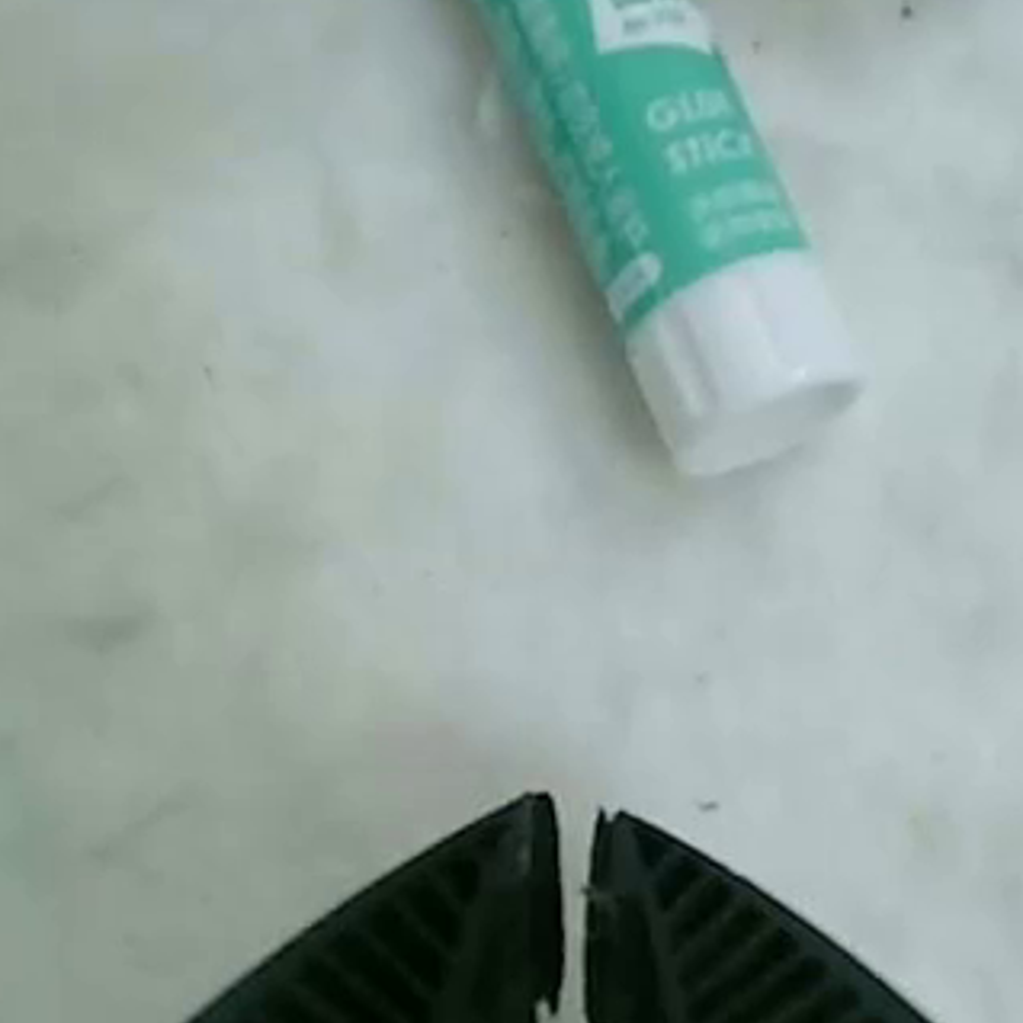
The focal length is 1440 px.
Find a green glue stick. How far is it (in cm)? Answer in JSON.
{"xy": [649, 161], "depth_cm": 14.9}
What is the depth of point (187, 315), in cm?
16.6
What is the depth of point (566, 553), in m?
0.16
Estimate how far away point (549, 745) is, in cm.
15.8
